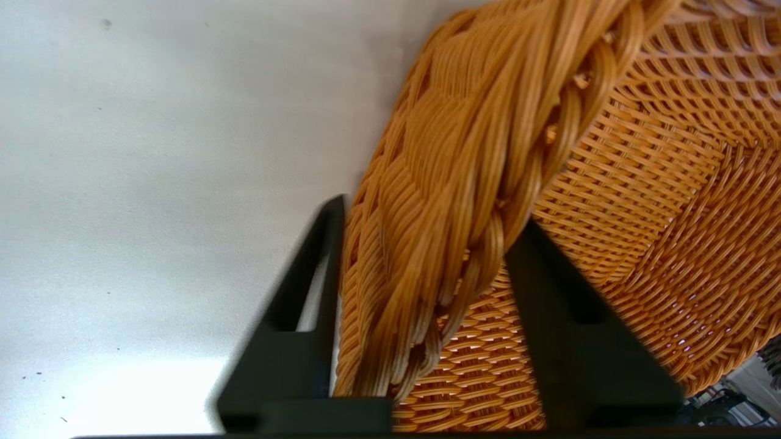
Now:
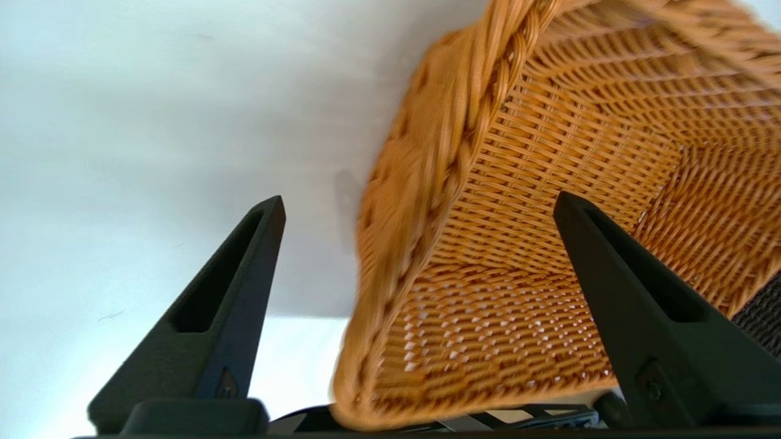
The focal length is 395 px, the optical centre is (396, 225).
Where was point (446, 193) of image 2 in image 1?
[464, 283]
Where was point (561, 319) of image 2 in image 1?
hidden
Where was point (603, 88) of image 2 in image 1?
[653, 85]
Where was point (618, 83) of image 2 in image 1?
[676, 81]
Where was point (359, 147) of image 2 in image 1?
[341, 162]
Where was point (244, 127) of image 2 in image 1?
[183, 146]
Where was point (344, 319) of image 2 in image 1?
hidden
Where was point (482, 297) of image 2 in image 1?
[489, 328]
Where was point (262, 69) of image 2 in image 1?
[200, 68]
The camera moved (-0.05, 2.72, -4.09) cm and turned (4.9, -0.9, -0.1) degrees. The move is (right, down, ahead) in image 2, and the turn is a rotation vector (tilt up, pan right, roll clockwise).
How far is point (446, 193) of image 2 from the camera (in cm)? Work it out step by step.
Match in image 1: (464, 283)
Lens distortion: small
With the camera's turn undone = (464, 283) rotated by (-4.9, 0.9, 0.1) degrees = (471, 318)
Disparity in y = 318 - 193 = 125 px
Pixels from centre = 318 - 225 = 93 px
Depth = (focal length · move down - pixels from centre · move ahead) / disparity = (395 · 2.72 - 93 · (-4.09)) / 125 = (1074.4 - (-380.37)) / 125 = 1454.77 / 125 = 11.6 cm
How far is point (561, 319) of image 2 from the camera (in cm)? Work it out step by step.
Match in image 1: hidden, so can't triangulate
Depth by eye ≈ 25.3 cm
